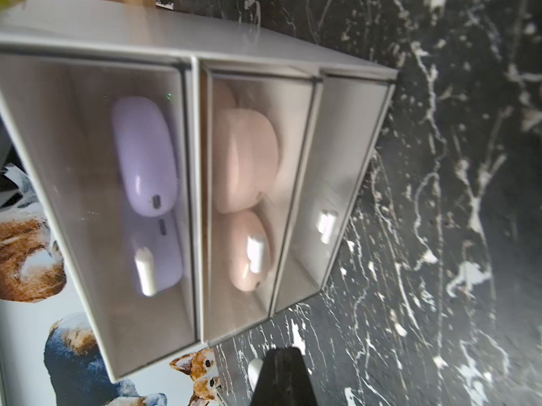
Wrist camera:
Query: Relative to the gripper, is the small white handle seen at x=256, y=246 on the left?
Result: yes
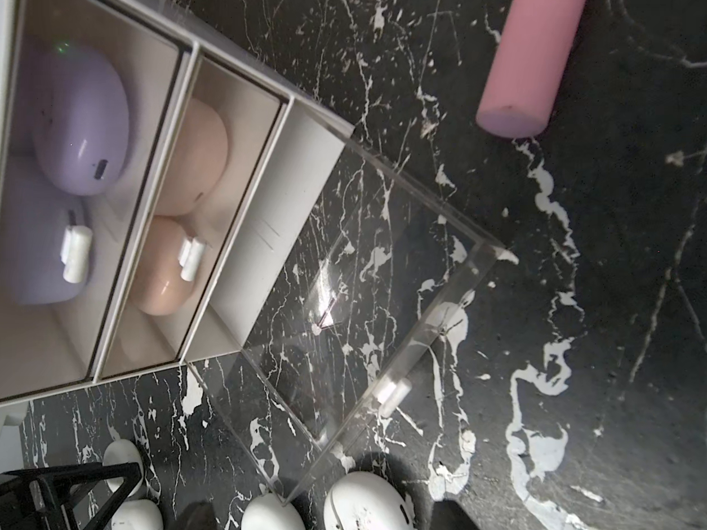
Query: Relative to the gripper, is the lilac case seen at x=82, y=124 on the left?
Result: yes
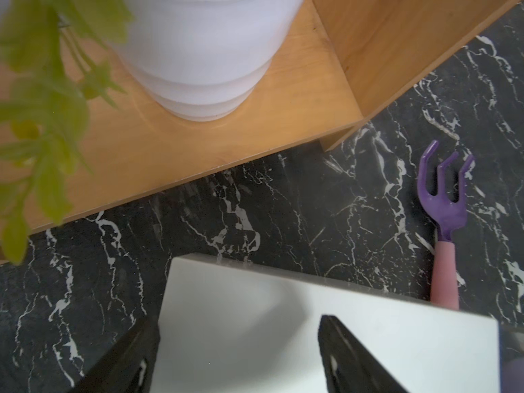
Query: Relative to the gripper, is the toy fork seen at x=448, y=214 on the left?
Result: no
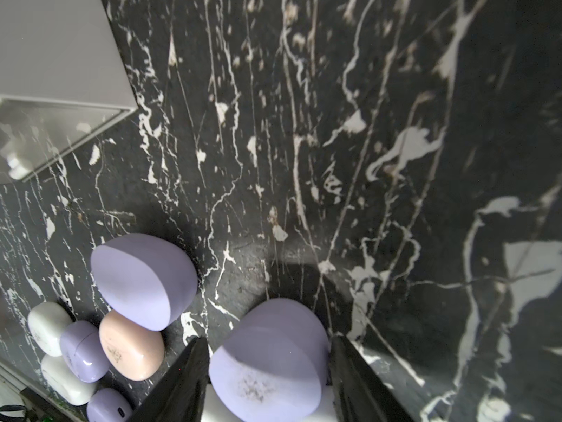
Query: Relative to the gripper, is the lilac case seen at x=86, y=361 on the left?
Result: yes
